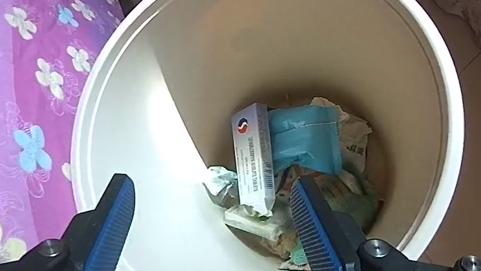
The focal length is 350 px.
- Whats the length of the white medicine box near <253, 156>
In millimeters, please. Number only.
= 122
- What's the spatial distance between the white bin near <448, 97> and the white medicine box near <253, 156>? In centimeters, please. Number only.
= 24.0
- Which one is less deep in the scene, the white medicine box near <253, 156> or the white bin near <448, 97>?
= white bin
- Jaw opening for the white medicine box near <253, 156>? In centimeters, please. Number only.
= 4.1
